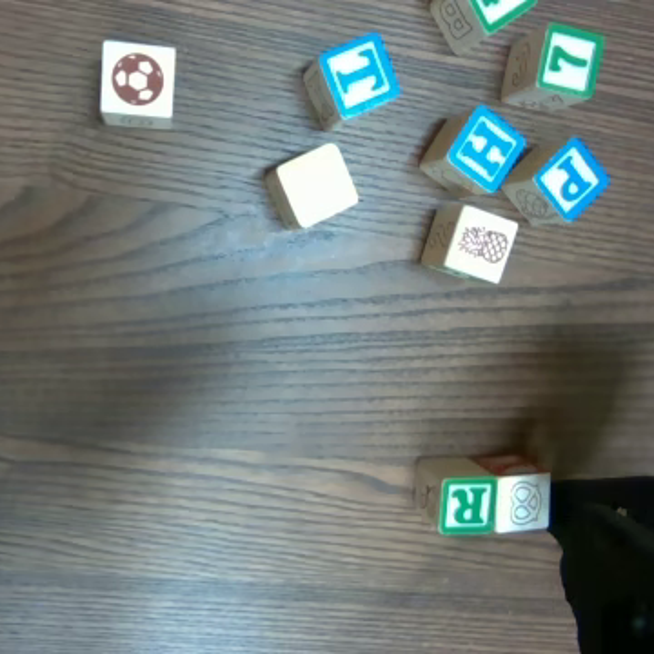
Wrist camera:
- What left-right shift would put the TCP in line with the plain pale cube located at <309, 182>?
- That's 2.8 centimetres right.
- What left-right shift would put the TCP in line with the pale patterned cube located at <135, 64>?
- That's 4.7 centimetres left.
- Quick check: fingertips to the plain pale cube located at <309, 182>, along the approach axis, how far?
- Roughly 19.5 centimetres.
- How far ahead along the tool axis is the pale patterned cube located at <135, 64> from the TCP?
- About 20.0 centimetres, forward only.
